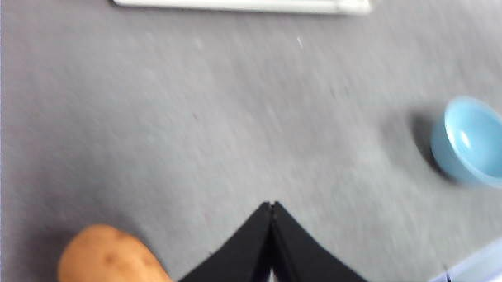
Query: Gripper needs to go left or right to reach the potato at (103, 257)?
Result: left
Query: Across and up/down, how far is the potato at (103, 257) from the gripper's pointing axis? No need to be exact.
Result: left 12 cm, then down 10 cm
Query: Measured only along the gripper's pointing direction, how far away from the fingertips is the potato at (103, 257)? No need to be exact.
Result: 11 cm
